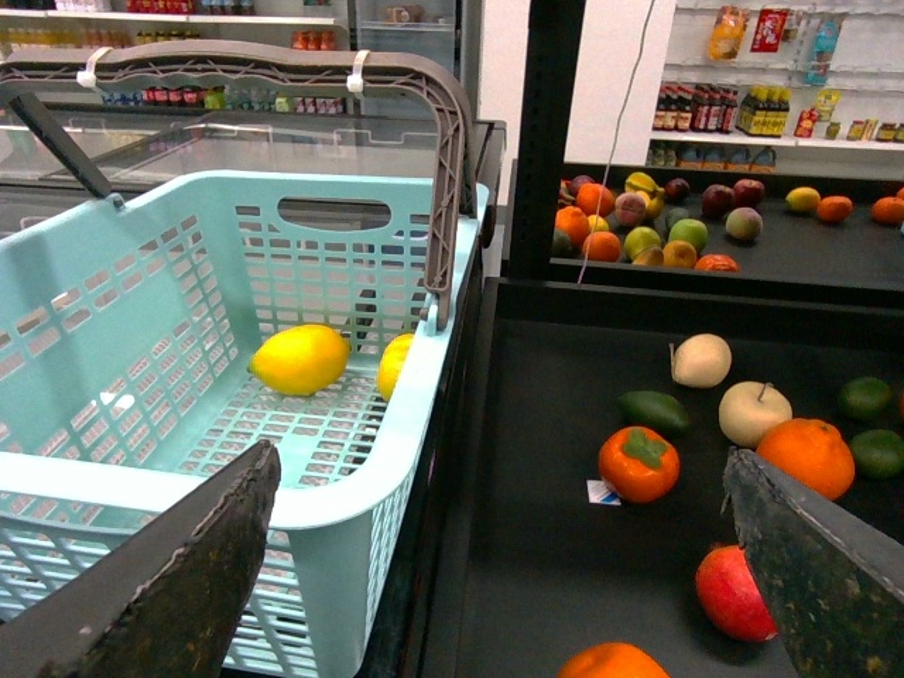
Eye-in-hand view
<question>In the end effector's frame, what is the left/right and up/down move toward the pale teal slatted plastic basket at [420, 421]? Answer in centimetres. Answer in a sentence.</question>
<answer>The in-plane displacement from the gripper axis to the pale teal slatted plastic basket at [420, 421] amounts to 2.1 cm to the left and 6.6 cm down.</answer>
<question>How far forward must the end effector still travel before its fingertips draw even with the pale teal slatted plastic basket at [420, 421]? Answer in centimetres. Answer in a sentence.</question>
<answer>Only counting the approach direction, the pale teal slatted plastic basket at [420, 421] is forward of the fingertip plane by 9.8 cm.</answer>
